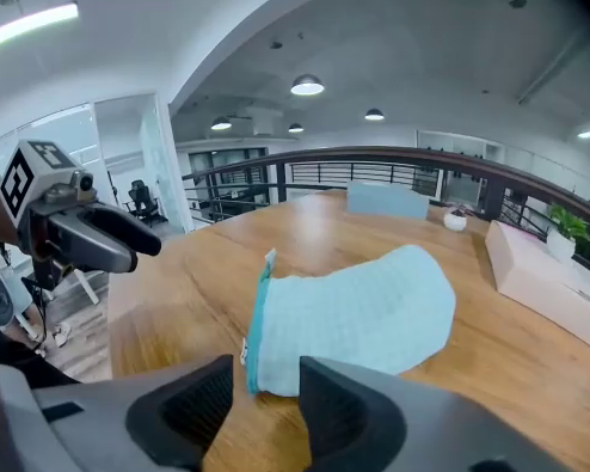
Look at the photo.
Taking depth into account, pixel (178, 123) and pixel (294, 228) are 5540 mm apart.
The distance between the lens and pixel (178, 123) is 3953 mm.
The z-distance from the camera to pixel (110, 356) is 105 mm.
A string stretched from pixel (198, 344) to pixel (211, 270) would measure 143 mm.
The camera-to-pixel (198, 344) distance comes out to 140 mm.
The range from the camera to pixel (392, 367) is 119 mm.
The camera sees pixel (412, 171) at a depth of 5448 mm.
